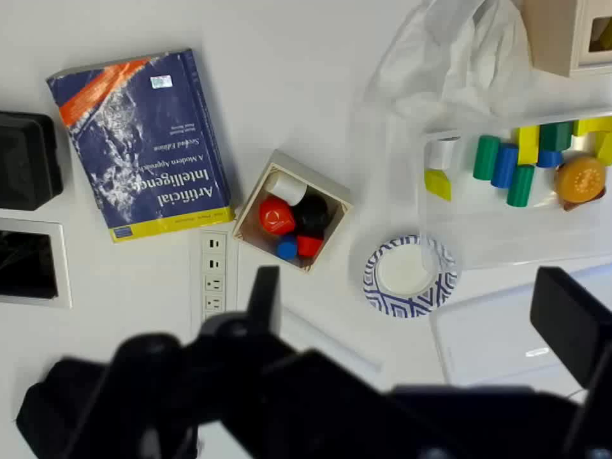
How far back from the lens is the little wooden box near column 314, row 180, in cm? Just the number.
69.0
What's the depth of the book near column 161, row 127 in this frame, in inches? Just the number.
25.4
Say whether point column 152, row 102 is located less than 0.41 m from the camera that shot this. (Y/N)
N
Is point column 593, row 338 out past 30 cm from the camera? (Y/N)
N
